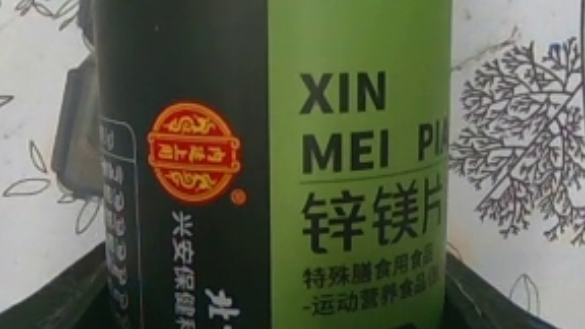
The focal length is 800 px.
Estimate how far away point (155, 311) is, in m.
0.099
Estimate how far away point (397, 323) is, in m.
0.099
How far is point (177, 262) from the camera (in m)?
0.096
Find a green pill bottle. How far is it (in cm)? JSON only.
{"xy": [265, 177], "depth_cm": 9.1}
